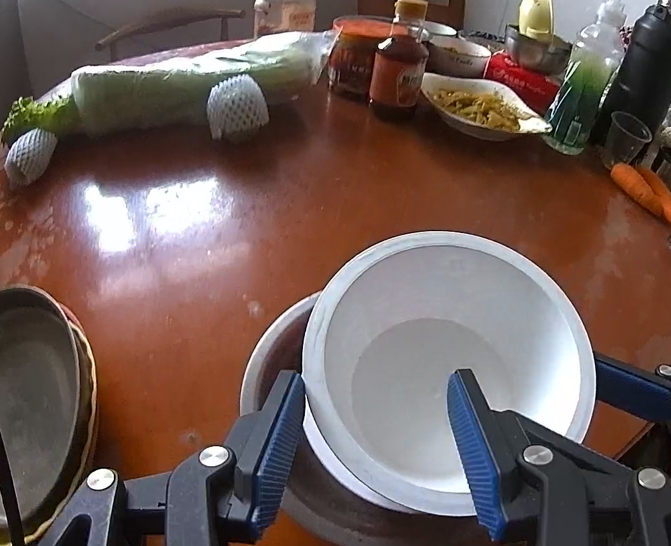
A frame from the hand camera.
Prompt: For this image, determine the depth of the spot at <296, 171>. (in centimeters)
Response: The depth is 36.8 centimeters.

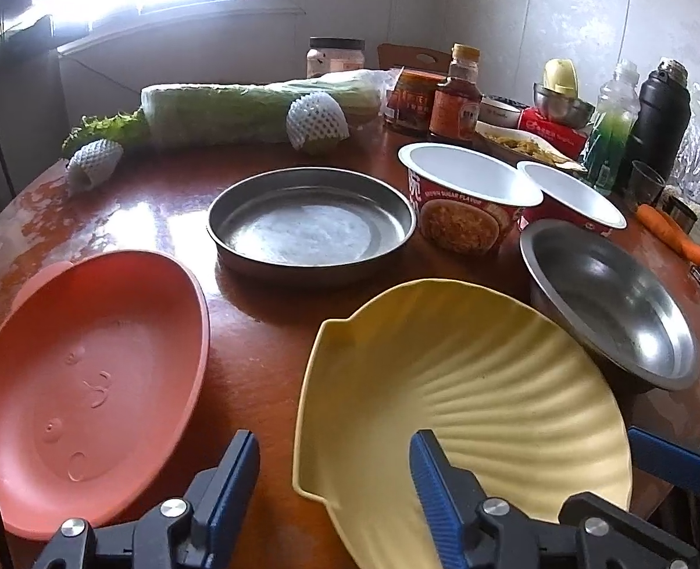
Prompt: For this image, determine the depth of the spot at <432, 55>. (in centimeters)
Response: The depth is 118.6 centimeters.

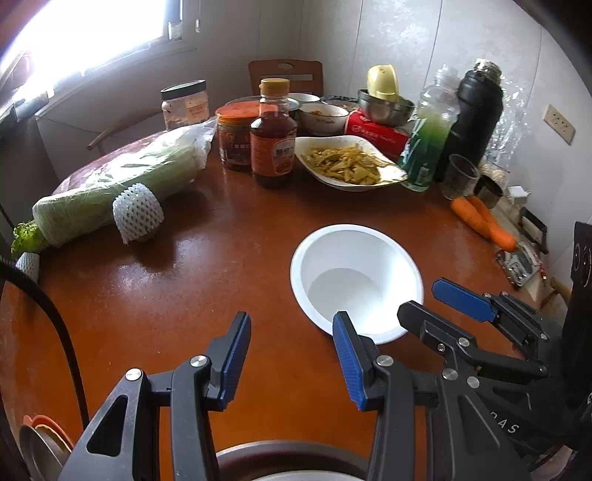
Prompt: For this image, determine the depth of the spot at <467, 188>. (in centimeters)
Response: The depth is 30.4 centimeters.

